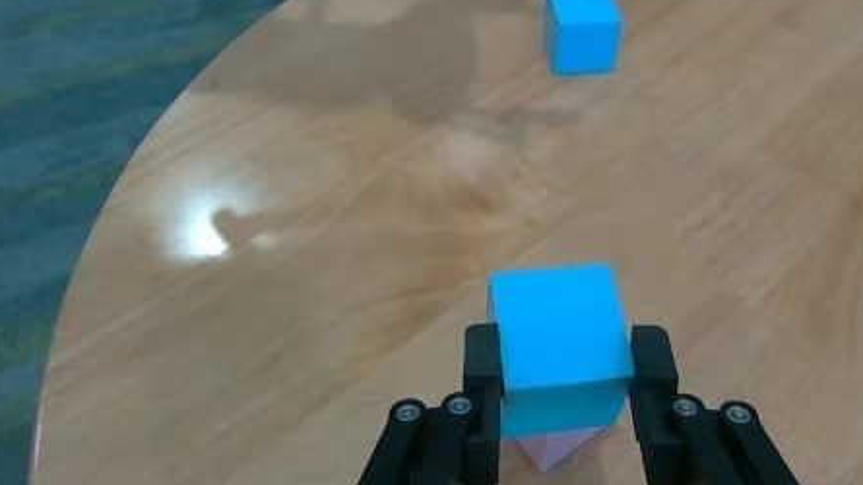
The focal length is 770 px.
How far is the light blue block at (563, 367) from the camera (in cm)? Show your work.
Real size ≈ 3.8 cm
Edges: (554, 269), (570, 429)
Apparent size = √((570 − 554)² + (429 − 269)²) = 161 px
Depth = focal length × real size / apparent size = 770 × 3.8 / 161 = 18.2 cm
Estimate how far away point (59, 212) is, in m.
1.19
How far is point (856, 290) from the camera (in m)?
0.29
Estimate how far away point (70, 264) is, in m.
1.13
